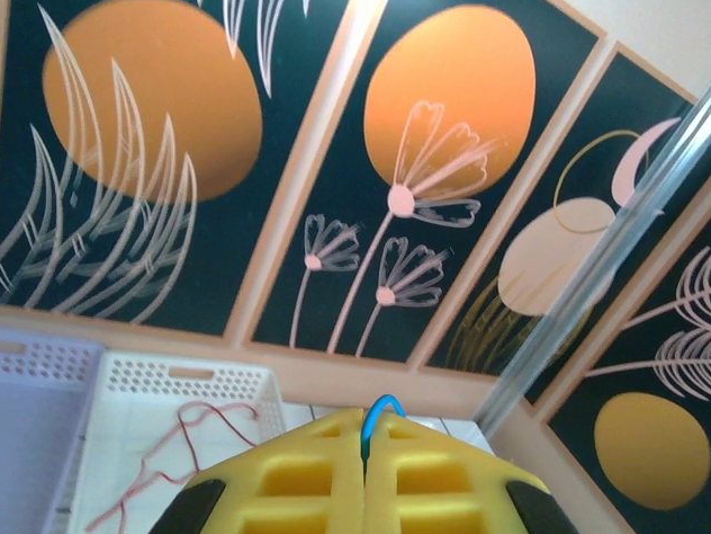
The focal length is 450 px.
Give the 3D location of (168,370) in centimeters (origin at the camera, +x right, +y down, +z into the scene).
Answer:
(-27.7, 15.3, 65.4)

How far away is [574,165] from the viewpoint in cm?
72.3

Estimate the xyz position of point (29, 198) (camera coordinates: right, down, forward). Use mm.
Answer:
(-380, -79, 514)

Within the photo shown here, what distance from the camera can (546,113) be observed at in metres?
0.66

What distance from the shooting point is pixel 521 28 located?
1.906 ft

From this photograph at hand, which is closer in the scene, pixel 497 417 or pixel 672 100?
pixel 672 100

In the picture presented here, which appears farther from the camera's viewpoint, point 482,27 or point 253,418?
point 253,418

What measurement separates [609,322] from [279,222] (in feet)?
2.08

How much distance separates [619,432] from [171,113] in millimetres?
855

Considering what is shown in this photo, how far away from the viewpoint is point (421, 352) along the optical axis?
84.8 centimetres

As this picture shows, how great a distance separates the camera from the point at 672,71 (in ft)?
2.25

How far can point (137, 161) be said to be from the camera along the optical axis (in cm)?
52.8

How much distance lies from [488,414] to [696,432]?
0.40 metres

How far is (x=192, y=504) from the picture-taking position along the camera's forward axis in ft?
0.19

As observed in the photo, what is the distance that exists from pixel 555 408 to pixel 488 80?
639 mm

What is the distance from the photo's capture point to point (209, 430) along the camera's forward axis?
0.67 m

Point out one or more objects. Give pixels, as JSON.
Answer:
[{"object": "blue cable", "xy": [383, 406]}]

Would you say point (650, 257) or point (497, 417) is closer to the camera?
point (650, 257)
